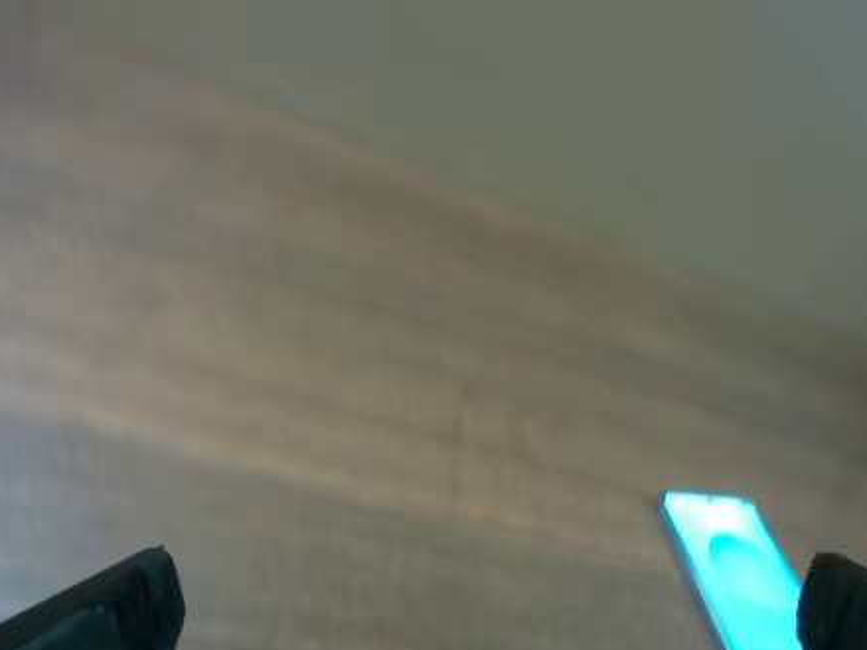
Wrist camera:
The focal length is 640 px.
left or right from the jaws to the phone at [747, 603] - right
fingertips to the phone at [747, 603] along approach axis - 16.3 centimetres
wrist-cam vertical offset from the gripper axis to the phone at [747, 603] - down: 18.0 centimetres
